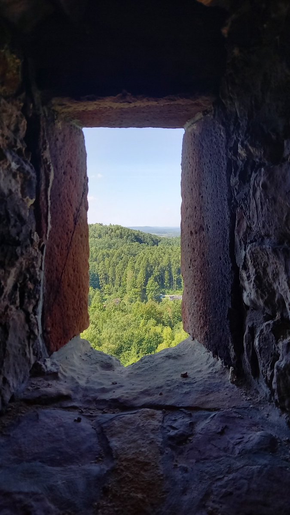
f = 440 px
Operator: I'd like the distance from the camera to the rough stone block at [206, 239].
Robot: 136 cm
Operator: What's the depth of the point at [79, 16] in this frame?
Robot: 124 cm
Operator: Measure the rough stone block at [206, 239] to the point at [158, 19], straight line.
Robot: 65 cm
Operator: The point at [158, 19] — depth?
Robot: 125 cm
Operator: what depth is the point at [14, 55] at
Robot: 123 cm
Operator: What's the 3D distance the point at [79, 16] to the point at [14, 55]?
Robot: 21 cm
